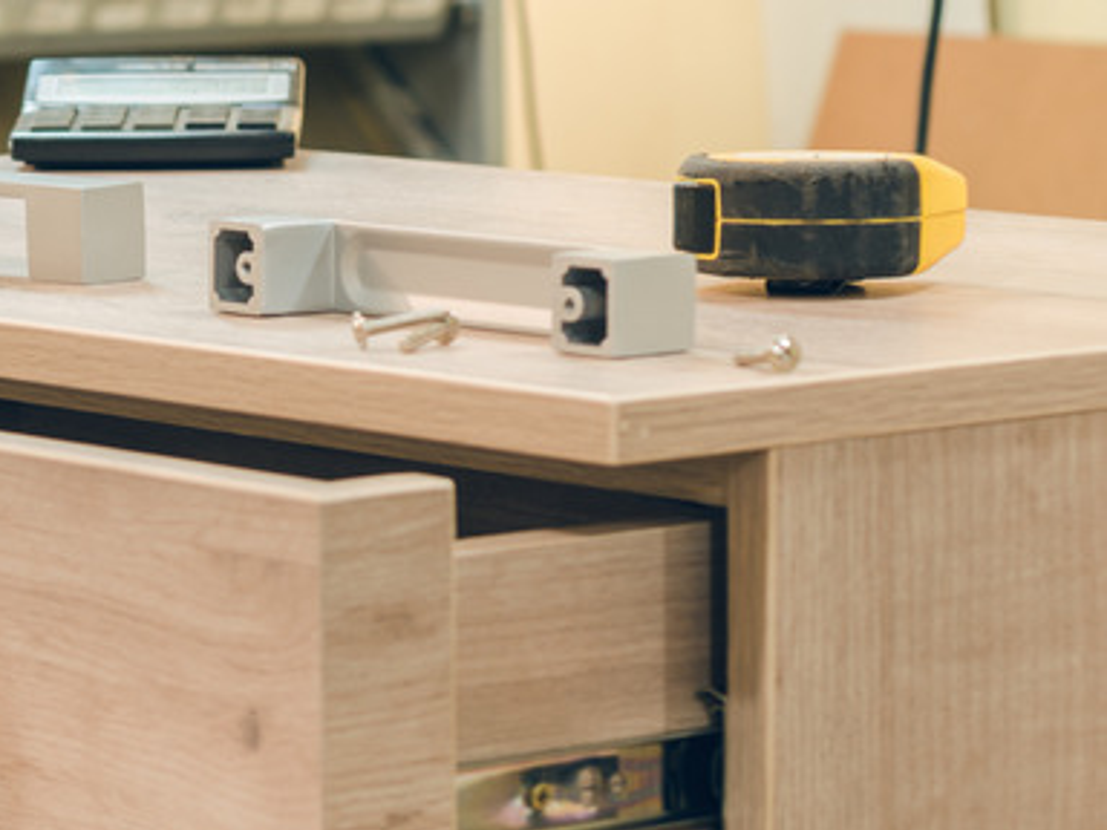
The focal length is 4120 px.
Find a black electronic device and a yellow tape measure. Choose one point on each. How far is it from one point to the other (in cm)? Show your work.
Black electronic device: pixel (159, 110), depth ≈ 148.6 cm
Yellow tape measure: pixel (817, 217), depth ≈ 108.5 cm
Offset in the image plane ≈ 17.5 cm
Depth offset = 148.6 − 108.5 = 40.1 cm
Distance = √(offset in the image plane² + depth offset²) = √(17.5² + 40.1²) = 43.8 cm
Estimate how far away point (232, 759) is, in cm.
91.8
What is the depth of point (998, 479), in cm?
98.7
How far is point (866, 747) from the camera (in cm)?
98.2
